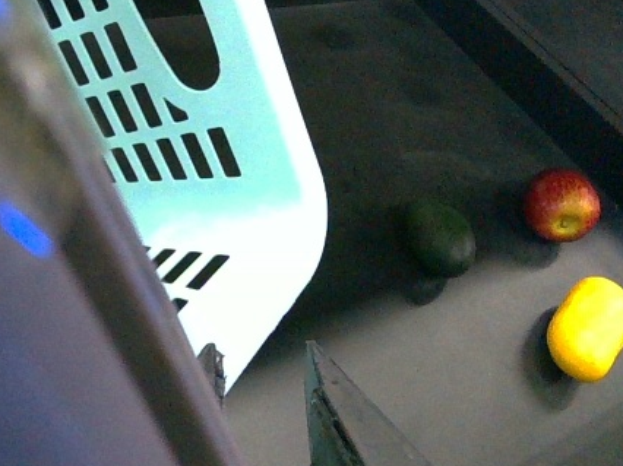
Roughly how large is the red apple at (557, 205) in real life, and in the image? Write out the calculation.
Real size: about 7.7 cm
Edge pixels: (524, 205), (600, 205)
Size in pixels = 600 - 524 = 76 px
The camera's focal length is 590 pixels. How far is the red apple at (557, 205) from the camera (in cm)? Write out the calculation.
Distance = focal length * real size / size in pixels = 590 * 7.7 / 76 = 59.8 cm
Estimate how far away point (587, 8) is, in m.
0.99
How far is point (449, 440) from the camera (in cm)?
48.7
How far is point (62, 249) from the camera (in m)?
0.12
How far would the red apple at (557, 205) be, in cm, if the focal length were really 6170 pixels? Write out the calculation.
Distance = focal length * real size / size in pixels = 6170 * 7.7 / 76 = 625.1 cm
